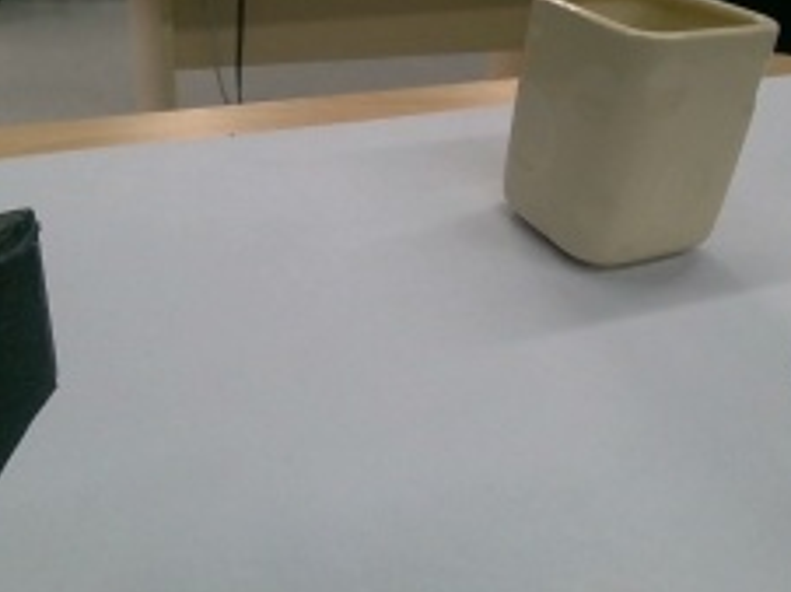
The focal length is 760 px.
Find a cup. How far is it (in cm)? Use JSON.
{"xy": [638, 120], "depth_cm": 29.9}
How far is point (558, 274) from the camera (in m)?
0.339
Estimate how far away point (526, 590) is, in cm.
20.2
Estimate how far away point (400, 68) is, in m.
1.874
